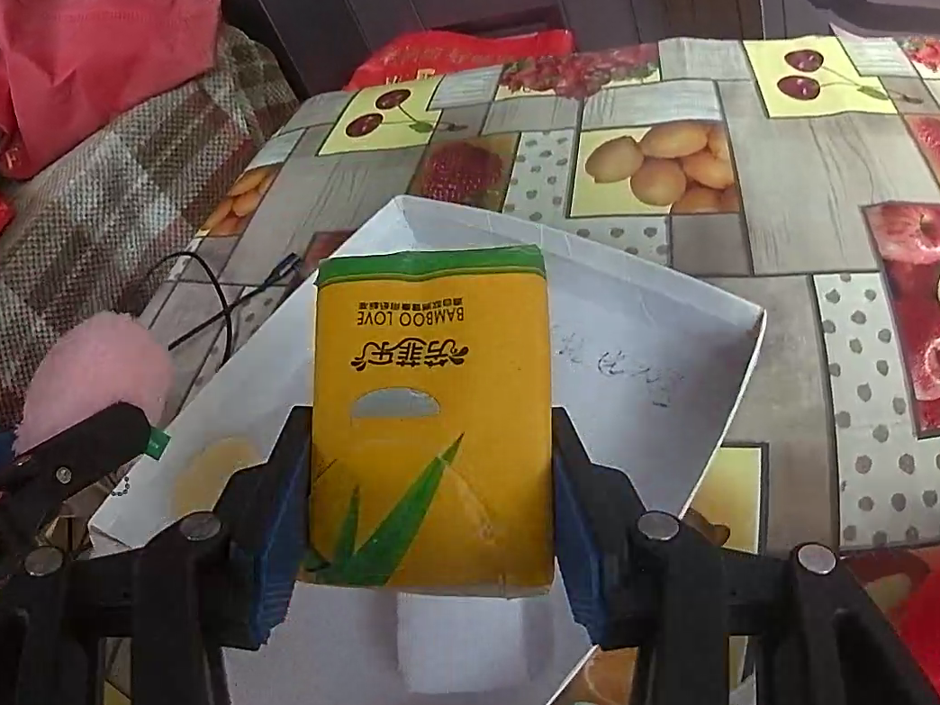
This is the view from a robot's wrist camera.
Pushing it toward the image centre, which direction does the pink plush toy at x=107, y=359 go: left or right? right
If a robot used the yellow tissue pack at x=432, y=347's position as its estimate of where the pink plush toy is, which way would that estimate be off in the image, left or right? right
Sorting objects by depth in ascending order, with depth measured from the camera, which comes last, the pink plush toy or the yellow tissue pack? the pink plush toy
